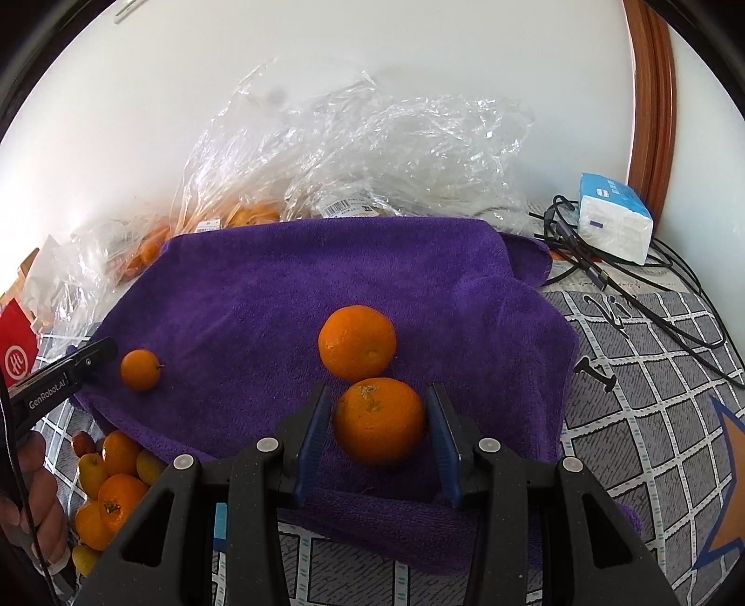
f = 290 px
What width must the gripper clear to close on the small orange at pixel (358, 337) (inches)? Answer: Around 1.5 in.
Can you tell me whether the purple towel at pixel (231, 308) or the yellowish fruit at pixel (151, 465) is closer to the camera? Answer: The yellowish fruit.
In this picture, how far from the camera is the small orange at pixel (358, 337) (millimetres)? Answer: Around 138 mm.
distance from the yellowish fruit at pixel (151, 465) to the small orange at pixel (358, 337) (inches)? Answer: Around 5.4 in.
